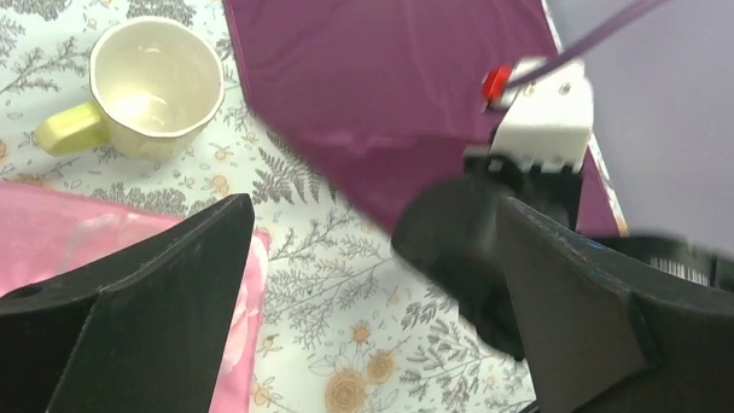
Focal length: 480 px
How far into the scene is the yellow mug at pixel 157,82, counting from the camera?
Around 377 millimeters.
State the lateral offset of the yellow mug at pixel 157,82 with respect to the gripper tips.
Roughly 175 millimeters to the left.
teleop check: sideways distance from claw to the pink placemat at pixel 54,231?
Estimate: 231 millimeters to the left.
